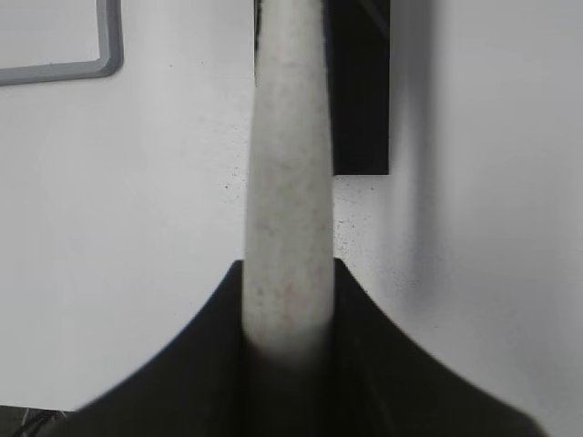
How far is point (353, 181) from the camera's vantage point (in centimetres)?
26.9

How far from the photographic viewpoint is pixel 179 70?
280 mm

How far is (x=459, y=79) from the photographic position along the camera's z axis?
25.4 cm

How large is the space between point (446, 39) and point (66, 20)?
23.2 cm

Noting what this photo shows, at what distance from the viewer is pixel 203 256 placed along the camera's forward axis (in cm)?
28.7

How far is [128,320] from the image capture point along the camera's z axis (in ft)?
0.980

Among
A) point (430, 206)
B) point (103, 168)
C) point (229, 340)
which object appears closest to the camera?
point (229, 340)

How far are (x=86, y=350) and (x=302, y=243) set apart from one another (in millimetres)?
276

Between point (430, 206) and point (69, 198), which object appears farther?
point (69, 198)

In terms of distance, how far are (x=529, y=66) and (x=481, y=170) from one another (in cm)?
6.2

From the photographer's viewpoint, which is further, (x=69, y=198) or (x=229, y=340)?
(x=69, y=198)

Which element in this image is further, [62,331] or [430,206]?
[62,331]

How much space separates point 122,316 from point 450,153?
0.233m

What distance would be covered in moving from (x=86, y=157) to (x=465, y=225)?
24.1 centimetres

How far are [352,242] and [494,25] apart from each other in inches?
5.73

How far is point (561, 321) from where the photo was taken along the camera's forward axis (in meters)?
0.258

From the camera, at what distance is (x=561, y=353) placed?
259 millimetres

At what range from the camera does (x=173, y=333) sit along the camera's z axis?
11.59 inches

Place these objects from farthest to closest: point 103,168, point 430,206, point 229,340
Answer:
point 103,168 → point 430,206 → point 229,340

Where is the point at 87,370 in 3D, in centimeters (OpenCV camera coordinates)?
(-14.0, 11.5, 30.7)

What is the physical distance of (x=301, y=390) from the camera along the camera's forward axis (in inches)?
3.51

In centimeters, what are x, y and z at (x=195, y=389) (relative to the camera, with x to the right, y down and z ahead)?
(-1.4, 2.7, 6.6)

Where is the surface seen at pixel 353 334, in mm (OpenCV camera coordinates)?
(11, 24, 81)
